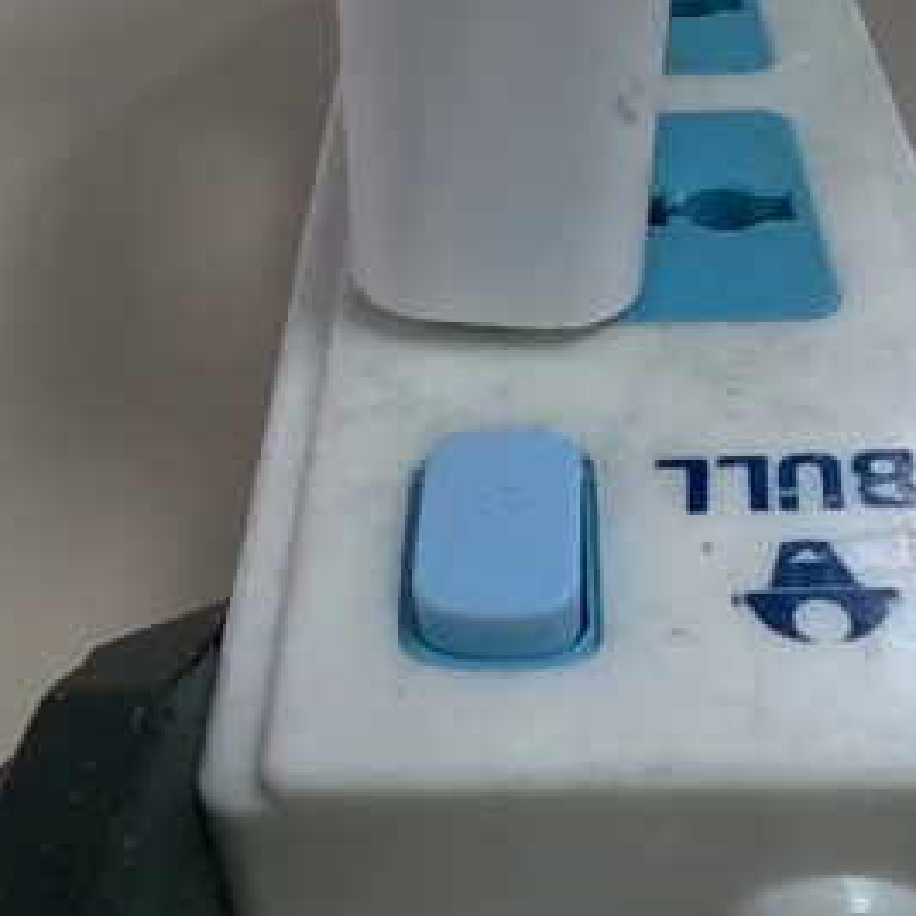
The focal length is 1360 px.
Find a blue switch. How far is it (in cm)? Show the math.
Pixel: (502, 492)
Edge pixels: (409, 547), (591, 547)
Span in pixels = 591 - 409 = 182 px
Physical span ≈ 1.2 cm
Distance from the camera = focal length · physical span / span in pixels = 1360 · 1.2 / 182 = 9.0 cm
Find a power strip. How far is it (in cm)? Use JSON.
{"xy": [663, 660], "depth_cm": 8.4}
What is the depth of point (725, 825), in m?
0.081
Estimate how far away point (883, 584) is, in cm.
8.8
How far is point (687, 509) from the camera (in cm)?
9.4
